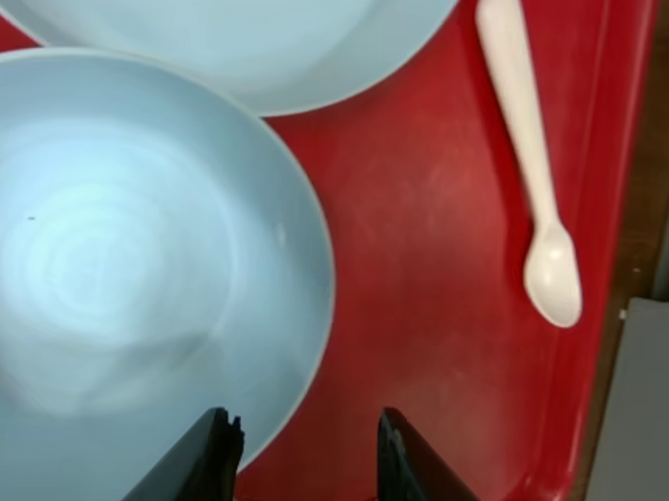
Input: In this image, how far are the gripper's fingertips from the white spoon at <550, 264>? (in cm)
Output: 18.6
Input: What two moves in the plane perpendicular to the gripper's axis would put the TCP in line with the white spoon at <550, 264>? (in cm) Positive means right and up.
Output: (11.5, -3.6)
